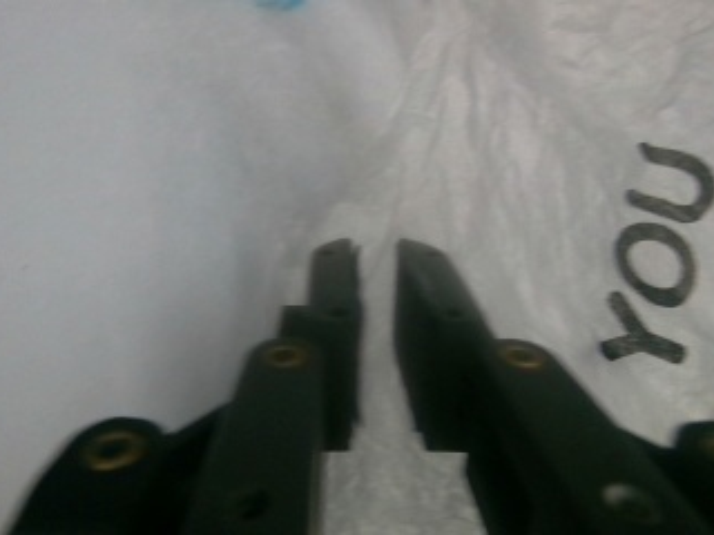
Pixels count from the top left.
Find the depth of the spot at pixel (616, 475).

5.2 cm

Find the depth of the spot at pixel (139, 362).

10.8 cm

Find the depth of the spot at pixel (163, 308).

11.5 cm

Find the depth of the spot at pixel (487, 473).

6.8 cm

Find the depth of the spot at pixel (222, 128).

14.1 cm

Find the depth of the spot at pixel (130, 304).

11.3 cm

